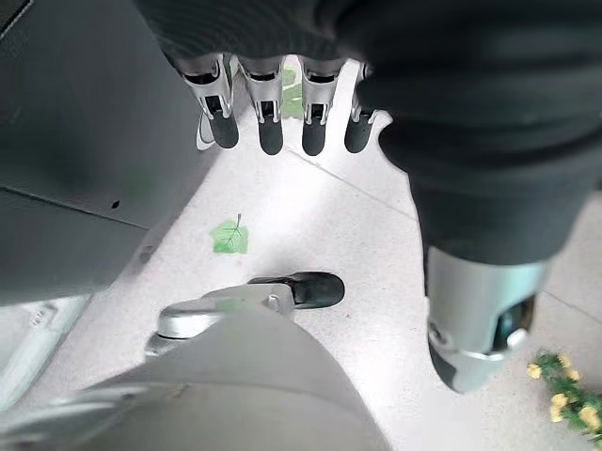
Q: which is nearer, the surface at (80, 327) or the surface at (210, 416)
A: Should be the surface at (210, 416).
Q: Give the depth of the surface at (186, 366) relative to the camera. A rough figure will do.
A: Its depth is about 13 centimetres.
Q: Please tell me the depth of the surface at (78, 412) as seen from the camera. A rough figure will do.
A: Roughly 10 centimetres.
Q: Is the distance from the camera to the surface at (458, 427) greater than the distance to the surface at (212, 427)?
A: yes
